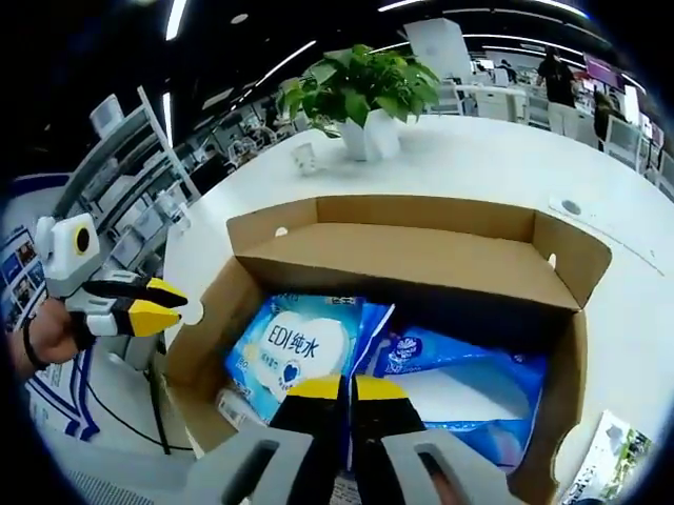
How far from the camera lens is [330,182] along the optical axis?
19.12 inches

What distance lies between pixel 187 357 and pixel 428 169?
48.6cm

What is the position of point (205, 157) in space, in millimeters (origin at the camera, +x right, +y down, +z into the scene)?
(-3539, -2847, 4224)

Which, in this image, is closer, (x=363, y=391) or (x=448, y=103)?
(x=363, y=391)

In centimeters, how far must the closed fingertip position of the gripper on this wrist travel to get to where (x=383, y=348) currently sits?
1.4

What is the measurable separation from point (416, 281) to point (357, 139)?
474mm

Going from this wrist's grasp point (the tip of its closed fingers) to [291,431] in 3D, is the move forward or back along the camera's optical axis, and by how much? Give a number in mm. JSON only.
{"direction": "back", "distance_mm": 73}

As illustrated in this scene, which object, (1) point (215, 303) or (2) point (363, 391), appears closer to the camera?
(2) point (363, 391)

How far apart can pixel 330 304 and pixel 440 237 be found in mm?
133

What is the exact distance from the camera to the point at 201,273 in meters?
0.415

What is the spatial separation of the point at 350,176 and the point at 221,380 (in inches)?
18.21

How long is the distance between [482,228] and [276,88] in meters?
6.514

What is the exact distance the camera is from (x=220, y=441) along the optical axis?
10.5 cm

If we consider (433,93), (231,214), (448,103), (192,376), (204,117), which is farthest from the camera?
(204,117)

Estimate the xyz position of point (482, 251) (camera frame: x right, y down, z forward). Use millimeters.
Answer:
(116, -16, 166)

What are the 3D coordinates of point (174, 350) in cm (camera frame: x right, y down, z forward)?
(-16.4, 7.6, 15.4)

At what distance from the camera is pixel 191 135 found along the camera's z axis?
12.397 ft

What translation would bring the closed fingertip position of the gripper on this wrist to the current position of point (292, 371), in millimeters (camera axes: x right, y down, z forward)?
(-50, 16, 14)

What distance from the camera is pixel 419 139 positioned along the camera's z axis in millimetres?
544

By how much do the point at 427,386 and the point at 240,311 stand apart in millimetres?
198

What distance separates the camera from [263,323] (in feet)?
0.628

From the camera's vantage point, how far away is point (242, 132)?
14.453 ft

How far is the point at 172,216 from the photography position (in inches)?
26.86

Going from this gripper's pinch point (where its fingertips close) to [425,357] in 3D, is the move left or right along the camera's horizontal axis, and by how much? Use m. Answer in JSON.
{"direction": "right", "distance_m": 0.035}

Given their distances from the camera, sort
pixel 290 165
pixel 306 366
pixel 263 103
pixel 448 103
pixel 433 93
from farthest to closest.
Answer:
pixel 263 103 → pixel 448 103 → pixel 290 165 → pixel 433 93 → pixel 306 366

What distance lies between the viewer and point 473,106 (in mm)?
2004

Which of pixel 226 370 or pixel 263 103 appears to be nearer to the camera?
pixel 226 370
